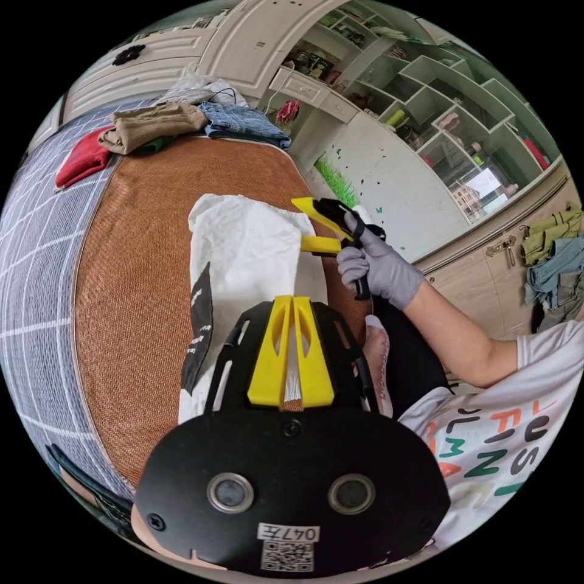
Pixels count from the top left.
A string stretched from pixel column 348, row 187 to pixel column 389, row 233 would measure eighty-six centimetres.
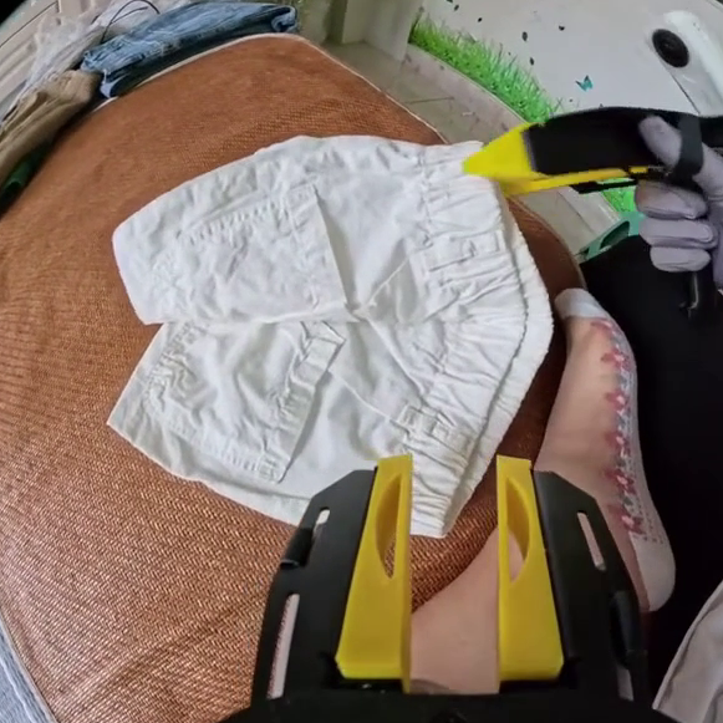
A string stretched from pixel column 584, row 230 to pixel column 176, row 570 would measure two hundred eleven centimetres.
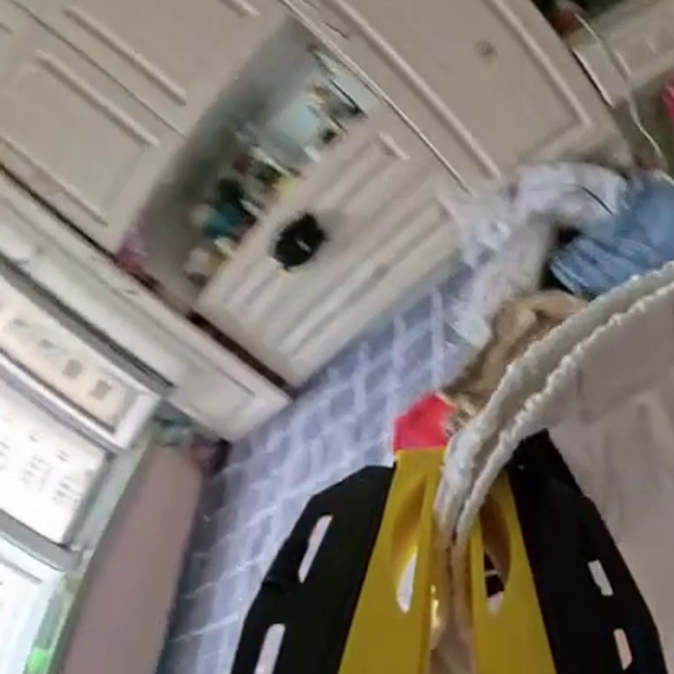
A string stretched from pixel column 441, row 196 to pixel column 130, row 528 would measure two hundred fifty-eight centimetres.
